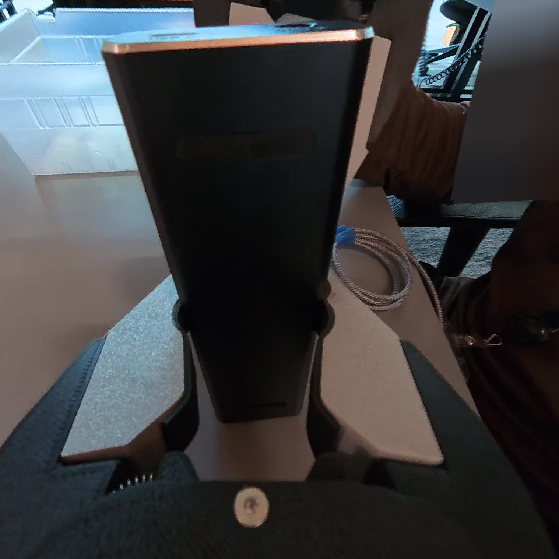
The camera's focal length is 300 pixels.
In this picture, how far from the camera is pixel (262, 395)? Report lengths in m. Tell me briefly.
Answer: The estimated depth of pixel (262, 395) from the camera is 0.136 m.
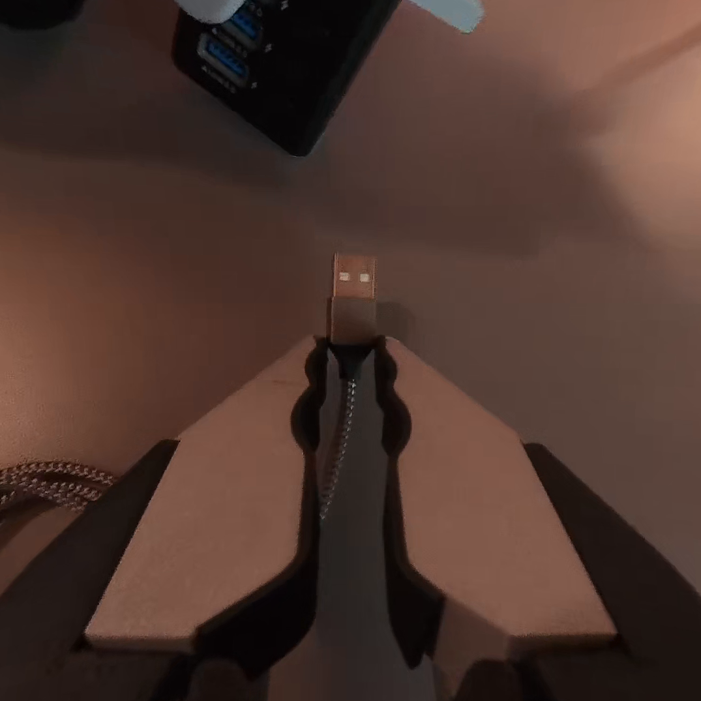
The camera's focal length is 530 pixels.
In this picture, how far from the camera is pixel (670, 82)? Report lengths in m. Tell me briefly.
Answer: The estimated depth of pixel (670, 82) from the camera is 0.222 m.
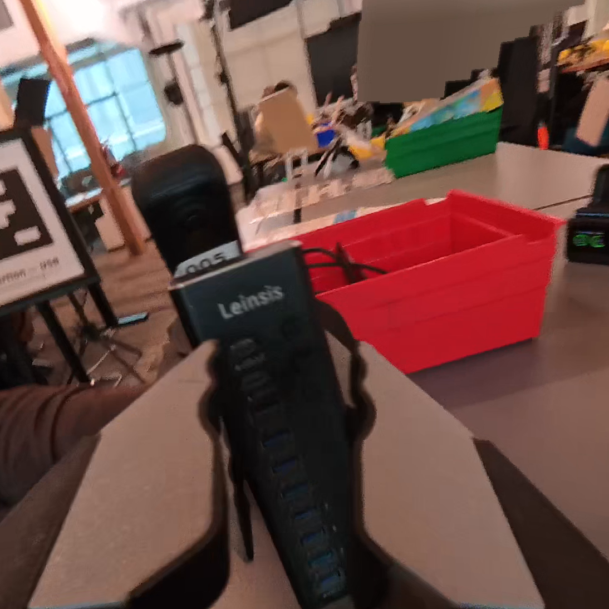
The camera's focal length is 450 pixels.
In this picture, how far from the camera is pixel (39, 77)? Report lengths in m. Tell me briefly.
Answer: The estimated depth of pixel (39, 77) from the camera is 2.283 m.
